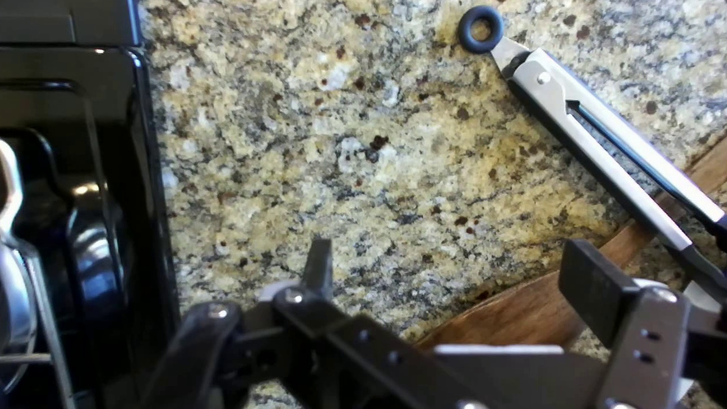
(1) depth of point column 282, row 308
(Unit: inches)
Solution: That's 4.3 in.
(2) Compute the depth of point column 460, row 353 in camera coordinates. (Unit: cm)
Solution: Depth: 9.6 cm.
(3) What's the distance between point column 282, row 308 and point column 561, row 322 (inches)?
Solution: It's about 8.3 in.
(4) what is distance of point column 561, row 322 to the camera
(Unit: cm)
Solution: The depth is 25.8 cm.
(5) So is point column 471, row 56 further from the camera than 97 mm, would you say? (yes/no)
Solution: yes
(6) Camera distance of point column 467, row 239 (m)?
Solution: 0.261 m from the camera.
